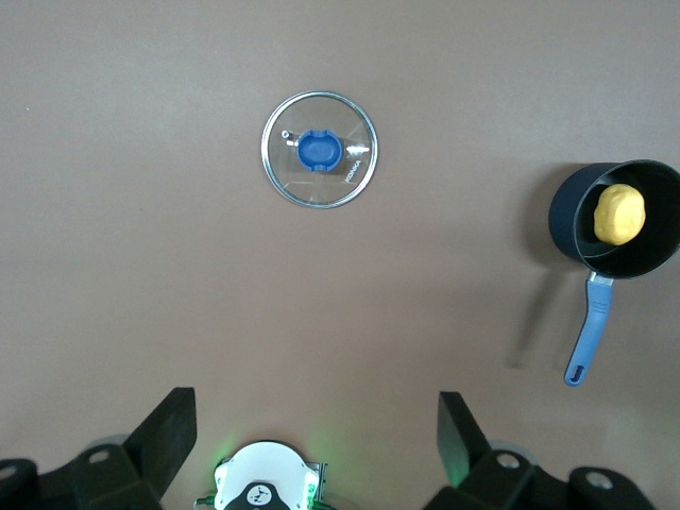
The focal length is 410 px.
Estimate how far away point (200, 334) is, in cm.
68.7
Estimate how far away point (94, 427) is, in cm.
72.5
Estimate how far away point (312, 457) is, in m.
0.75
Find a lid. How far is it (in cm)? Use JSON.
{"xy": [320, 140], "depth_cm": 55.8}
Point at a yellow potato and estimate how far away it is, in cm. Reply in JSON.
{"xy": [619, 211], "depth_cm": 57.9}
